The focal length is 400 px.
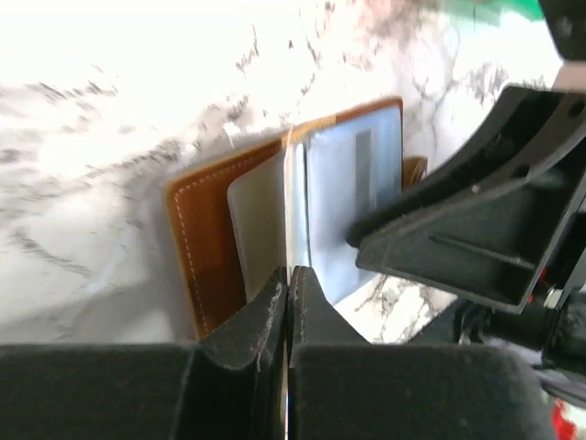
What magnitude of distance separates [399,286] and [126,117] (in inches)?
8.76

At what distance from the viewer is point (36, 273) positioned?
4.59 inches

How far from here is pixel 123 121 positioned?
0.410 ft

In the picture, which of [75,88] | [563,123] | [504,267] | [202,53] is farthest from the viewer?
[504,267]

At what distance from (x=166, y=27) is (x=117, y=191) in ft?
0.178

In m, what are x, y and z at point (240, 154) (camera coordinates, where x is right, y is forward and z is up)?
(-0.020, 0.157, 0.026)

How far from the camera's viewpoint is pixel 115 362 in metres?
0.033

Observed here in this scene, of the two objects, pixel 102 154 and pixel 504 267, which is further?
pixel 504 267

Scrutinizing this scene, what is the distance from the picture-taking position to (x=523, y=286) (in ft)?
0.582

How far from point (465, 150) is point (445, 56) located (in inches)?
3.77

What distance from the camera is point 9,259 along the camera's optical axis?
11.1 cm

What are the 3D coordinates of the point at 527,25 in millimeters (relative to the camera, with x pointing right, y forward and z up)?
(226, 371, 187)

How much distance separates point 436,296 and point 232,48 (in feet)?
0.916

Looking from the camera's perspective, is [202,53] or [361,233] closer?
[202,53]

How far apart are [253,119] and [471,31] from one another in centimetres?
21.7

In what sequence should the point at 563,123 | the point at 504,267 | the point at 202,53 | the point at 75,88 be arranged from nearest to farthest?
the point at 75,88 < the point at 202,53 < the point at 563,123 < the point at 504,267

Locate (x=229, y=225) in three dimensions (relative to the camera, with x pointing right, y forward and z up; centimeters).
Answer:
(-2.5, 15.9, -0.2)

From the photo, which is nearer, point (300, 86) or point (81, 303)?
point (81, 303)

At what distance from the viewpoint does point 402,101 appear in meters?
0.237

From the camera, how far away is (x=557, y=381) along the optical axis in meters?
0.613

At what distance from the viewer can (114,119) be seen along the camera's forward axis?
0.123 m

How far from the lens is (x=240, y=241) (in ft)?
0.533
